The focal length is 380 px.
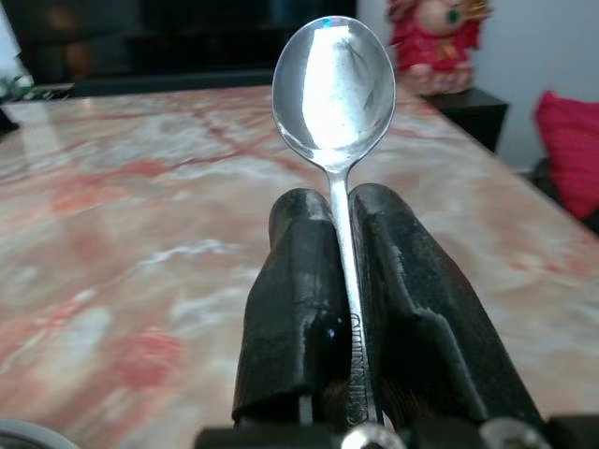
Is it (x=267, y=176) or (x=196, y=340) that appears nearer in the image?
(x=196, y=340)

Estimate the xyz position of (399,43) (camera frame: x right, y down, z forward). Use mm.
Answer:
(329, -586, 1237)

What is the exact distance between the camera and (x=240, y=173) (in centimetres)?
42.8

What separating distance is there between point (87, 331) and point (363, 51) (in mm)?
236

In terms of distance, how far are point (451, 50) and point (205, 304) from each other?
1265 millimetres

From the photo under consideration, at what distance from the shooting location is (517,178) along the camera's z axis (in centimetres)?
39.9

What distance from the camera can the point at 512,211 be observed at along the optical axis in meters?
0.344

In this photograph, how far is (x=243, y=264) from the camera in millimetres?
292

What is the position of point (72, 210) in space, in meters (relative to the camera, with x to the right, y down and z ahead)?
(-0.228, -0.011, 0.378)

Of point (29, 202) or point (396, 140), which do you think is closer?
point (29, 202)

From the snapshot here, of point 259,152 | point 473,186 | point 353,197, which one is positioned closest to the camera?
point 353,197

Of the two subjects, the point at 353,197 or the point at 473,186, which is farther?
the point at 473,186

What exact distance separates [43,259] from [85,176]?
0.540 feet

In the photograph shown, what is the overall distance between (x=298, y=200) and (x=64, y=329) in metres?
0.226

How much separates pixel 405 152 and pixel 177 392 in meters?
0.369

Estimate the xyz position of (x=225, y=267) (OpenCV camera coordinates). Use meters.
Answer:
(-0.057, 0.035, 0.291)

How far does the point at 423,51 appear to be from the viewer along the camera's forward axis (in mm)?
1206

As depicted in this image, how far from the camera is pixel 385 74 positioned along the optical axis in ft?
0.387

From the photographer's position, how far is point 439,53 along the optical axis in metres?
1.207

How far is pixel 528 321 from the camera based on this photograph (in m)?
0.238

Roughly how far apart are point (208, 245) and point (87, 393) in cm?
13.8

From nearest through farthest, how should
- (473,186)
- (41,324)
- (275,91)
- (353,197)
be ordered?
(353,197), (275,91), (41,324), (473,186)

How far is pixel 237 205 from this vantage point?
0.368m
